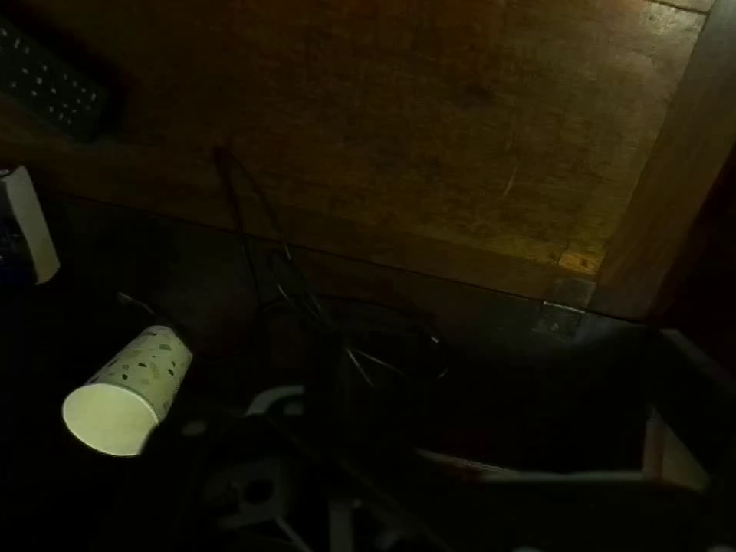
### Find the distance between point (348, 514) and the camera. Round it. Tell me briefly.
The depth at point (348, 514) is 0.09 metres.

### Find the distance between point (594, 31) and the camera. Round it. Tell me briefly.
The depth at point (594, 31) is 0.41 metres.

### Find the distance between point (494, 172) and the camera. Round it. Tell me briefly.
The depth at point (494, 172) is 0.48 metres.

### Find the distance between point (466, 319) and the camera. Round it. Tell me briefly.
The depth at point (466, 319) is 0.55 metres.

